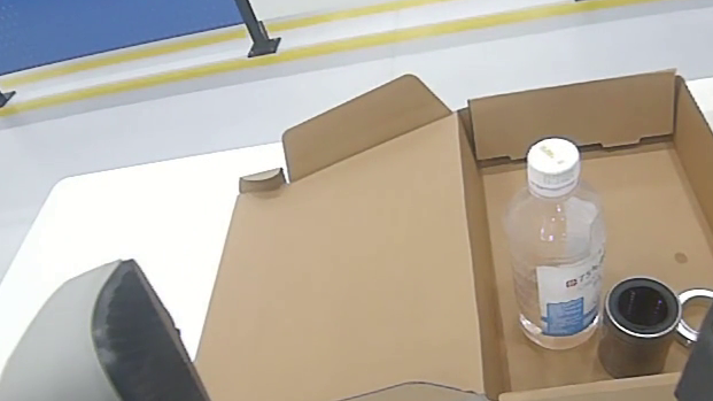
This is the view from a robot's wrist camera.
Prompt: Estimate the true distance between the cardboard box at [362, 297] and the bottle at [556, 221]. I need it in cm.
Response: 18.8

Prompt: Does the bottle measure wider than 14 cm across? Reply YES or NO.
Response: NO.

